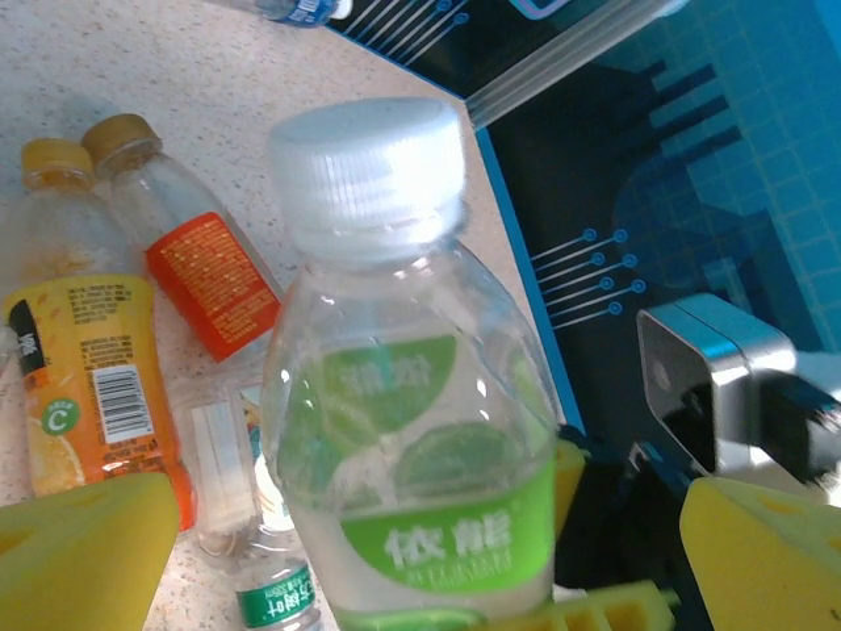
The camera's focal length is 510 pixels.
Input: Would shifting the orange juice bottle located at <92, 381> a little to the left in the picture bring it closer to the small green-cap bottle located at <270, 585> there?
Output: No
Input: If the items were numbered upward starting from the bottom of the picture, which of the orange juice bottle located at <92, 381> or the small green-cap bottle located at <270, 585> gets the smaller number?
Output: The small green-cap bottle
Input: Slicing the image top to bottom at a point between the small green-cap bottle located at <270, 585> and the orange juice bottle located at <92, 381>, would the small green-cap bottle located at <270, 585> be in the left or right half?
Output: Right
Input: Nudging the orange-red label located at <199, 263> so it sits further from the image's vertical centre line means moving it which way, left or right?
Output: Left
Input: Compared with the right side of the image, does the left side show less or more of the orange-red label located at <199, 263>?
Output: More
